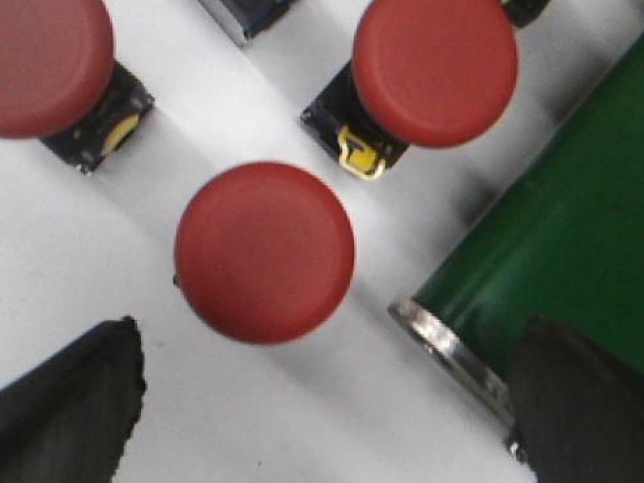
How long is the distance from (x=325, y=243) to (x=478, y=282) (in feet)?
0.129

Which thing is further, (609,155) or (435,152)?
(435,152)

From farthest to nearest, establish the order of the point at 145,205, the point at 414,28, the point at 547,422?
the point at 145,205 > the point at 414,28 > the point at 547,422

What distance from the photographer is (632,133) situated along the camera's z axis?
15.7cm

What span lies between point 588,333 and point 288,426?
0.335 feet

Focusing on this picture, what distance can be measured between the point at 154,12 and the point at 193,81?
0.024 metres

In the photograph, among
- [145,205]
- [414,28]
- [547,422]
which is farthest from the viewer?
[145,205]

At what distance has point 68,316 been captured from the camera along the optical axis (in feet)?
0.656

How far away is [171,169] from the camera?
20.4 cm

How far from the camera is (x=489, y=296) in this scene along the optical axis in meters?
0.149

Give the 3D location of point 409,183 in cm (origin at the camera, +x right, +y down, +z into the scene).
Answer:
(3.0, -2.0, 21.6)

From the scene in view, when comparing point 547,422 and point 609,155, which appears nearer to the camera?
point 547,422

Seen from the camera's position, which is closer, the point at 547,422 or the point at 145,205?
the point at 547,422

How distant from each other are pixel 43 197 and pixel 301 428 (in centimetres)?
10.9

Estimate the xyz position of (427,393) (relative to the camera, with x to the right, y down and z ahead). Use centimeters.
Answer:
(3.6, 5.2, 22.1)

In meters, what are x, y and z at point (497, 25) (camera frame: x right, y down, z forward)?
(0.039, -0.048, 0.141)

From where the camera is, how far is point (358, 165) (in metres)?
0.179

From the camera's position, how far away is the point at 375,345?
0.713 ft

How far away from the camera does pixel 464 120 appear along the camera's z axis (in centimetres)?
14.0

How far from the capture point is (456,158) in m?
0.218

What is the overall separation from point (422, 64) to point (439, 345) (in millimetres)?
63

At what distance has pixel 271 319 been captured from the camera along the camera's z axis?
13.5 cm

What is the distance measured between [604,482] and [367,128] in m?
0.109
